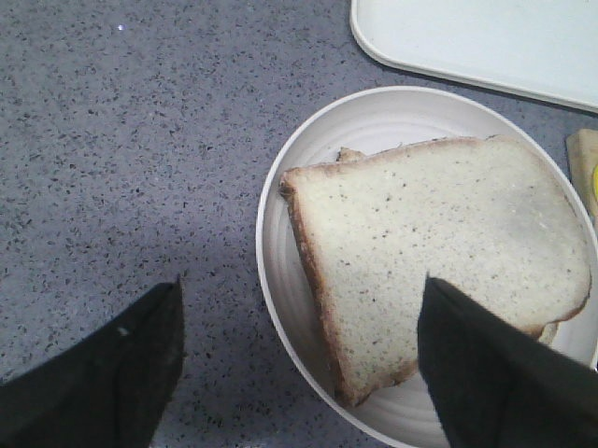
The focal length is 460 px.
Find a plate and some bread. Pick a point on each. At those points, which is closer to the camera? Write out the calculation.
Plate: pixel (375, 120), depth: about 28.0 cm
Bread: pixel (470, 212), depth: about 22.6 cm
Comparison: 22.6 < 28.0
Closer to the camera: bread
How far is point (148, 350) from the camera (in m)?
0.088
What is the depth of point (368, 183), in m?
0.226
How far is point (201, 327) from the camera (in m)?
0.228
